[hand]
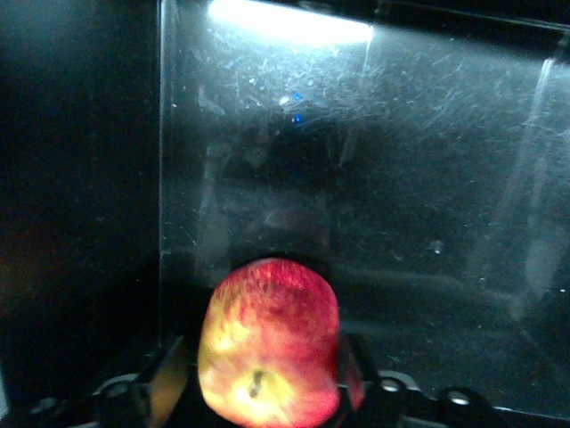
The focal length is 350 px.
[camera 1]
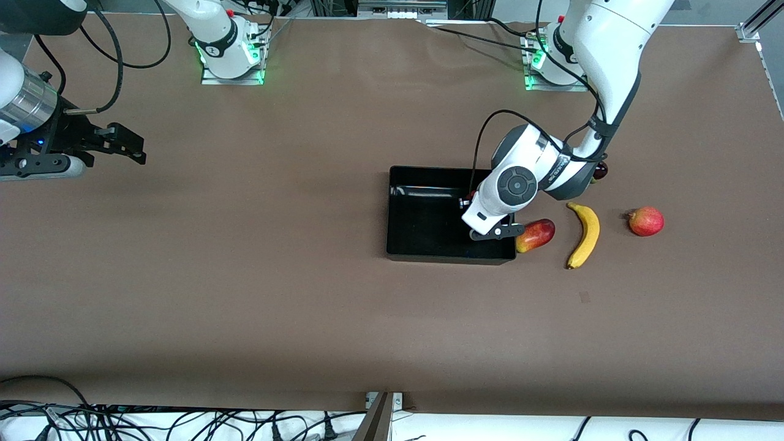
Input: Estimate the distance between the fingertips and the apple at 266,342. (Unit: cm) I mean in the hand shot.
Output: 3 cm
